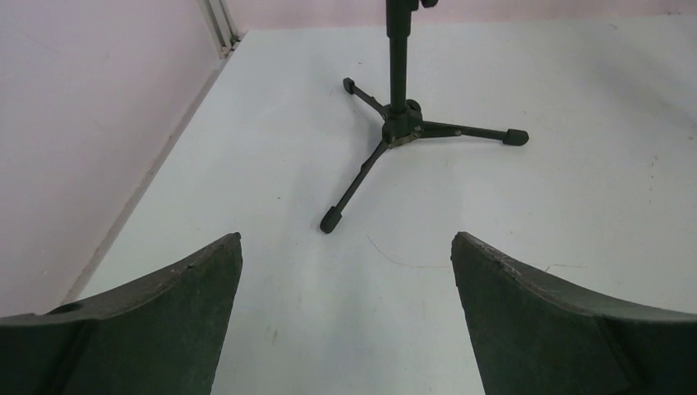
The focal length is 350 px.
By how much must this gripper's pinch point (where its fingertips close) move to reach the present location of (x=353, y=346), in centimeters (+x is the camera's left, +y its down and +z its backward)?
(-0.3, 8.1, -9.0)

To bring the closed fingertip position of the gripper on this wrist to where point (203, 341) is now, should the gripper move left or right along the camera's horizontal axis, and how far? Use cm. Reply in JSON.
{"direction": "left", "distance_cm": 4.4}

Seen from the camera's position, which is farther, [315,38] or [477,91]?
[315,38]

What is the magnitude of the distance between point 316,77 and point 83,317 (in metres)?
0.43

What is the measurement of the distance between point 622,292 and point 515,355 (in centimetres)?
21.2

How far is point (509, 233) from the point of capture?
11.14 inches

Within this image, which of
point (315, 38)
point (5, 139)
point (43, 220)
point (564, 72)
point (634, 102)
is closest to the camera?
point (5, 139)

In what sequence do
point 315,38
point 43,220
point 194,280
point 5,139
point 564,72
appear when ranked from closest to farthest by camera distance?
point 194,280
point 5,139
point 43,220
point 564,72
point 315,38

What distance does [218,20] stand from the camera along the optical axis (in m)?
0.56

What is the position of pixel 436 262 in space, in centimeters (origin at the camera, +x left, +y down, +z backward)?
(-6.6, 5.0, -27.3)

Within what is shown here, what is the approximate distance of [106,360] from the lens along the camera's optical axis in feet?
0.22

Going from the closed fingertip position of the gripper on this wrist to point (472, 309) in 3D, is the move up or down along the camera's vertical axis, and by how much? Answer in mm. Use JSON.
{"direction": "down", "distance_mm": 21}

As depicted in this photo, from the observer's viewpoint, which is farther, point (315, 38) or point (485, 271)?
point (315, 38)

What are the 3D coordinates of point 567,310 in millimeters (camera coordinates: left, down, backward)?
(-44, 23, -71)

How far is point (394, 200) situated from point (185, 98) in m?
0.36

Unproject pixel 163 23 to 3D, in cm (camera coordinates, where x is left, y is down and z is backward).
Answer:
(24.2, -22.6, -45.4)

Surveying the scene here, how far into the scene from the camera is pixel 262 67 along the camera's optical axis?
487 millimetres

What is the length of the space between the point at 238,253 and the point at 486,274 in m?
0.10

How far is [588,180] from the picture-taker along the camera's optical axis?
309mm

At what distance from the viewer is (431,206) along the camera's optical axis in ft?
1.01

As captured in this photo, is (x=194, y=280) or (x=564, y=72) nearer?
(x=194, y=280)

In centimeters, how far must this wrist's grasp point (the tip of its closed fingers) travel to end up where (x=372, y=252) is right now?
13.9

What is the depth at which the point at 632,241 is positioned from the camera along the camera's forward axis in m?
0.27

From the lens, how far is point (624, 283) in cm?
24.8

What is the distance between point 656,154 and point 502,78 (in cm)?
17.2

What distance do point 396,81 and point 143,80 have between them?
12.46 inches

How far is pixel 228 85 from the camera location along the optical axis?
464mm
